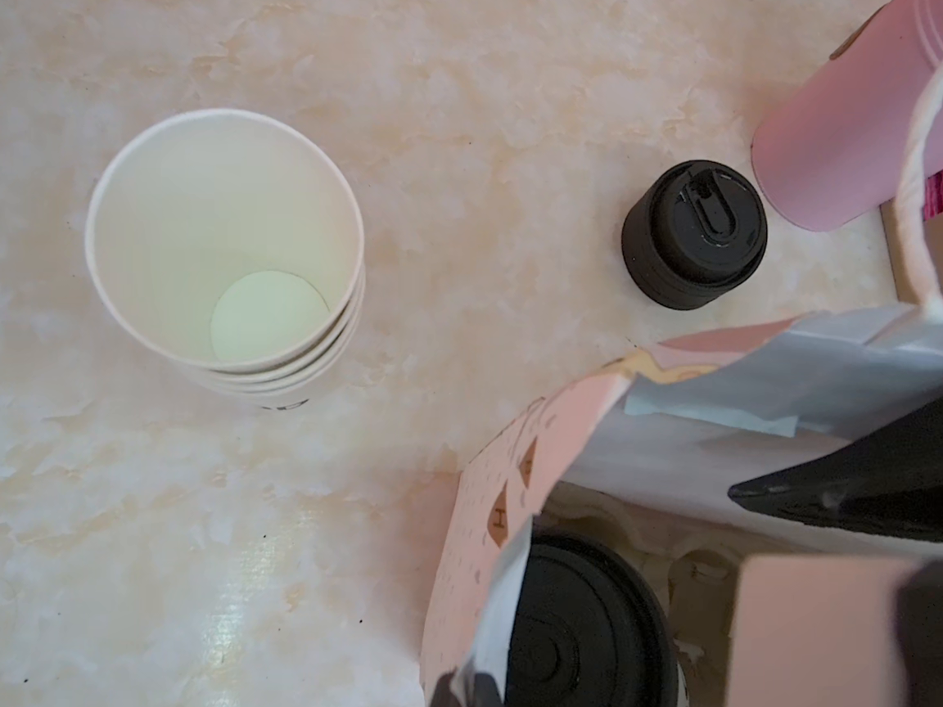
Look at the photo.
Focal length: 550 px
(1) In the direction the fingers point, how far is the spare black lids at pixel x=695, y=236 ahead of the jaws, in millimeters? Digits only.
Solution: 299
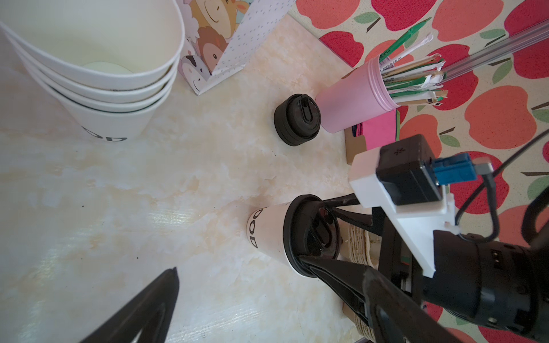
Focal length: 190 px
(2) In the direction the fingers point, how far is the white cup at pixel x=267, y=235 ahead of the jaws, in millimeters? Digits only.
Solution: 121
